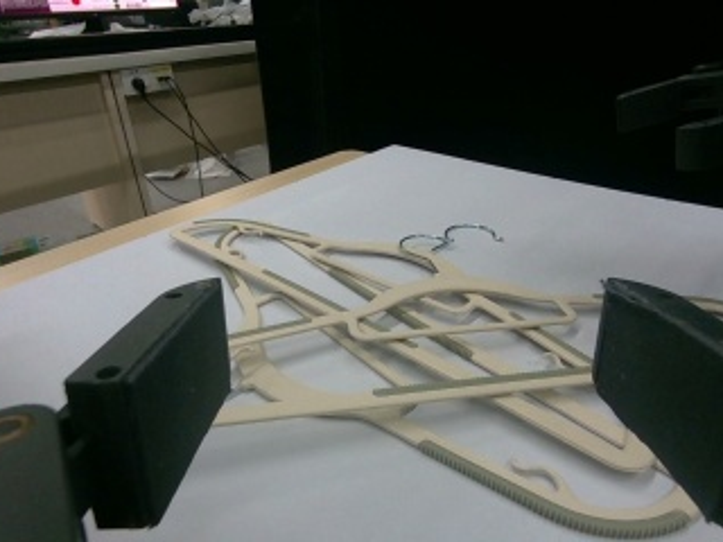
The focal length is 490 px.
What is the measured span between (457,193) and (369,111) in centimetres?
86.8

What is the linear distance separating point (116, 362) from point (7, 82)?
167.5cm

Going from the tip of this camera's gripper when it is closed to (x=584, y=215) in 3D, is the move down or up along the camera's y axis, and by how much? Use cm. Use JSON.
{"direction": "up", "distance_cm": 6.5}

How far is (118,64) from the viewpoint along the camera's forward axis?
149.9cm

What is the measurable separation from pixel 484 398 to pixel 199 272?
26.2cm

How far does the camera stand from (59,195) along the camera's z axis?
1.565 m

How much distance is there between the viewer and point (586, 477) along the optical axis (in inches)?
9.21

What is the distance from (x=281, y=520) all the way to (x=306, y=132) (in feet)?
4.703

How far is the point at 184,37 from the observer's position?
1622 mm

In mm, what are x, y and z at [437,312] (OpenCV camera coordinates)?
(56, 31, 359)

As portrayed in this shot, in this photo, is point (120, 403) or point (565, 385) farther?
point (565, 385)

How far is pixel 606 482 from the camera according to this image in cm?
23.1

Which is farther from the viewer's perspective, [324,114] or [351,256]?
[324,114]

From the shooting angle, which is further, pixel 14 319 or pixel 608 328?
pixel 14 319

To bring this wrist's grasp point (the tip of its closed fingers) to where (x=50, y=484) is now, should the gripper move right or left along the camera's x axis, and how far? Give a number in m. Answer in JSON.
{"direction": "left", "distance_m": 0.045}

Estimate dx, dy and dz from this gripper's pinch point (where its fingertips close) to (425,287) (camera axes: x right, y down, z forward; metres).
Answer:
(0.038, 0.006, 0.267)

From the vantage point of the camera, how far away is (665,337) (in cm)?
7.8

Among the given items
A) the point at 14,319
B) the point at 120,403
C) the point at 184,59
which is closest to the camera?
the point at 120,403

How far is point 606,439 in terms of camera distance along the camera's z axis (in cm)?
25.3

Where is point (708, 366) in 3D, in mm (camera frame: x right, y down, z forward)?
(51, 14, 70)

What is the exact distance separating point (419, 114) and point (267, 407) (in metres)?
1.081

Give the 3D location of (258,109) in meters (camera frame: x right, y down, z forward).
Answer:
(-0.407, -0.644, 1.958)

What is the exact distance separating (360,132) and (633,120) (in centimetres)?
114.7

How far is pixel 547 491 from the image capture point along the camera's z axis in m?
0.226

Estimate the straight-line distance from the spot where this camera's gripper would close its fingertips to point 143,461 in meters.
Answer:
0.065

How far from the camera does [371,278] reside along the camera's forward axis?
1.311 ft

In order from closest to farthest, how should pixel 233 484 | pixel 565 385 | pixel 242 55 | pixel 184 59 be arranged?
pixel 233 484 < pixel 565 385 < pixel 184 59 < pixel 242 55
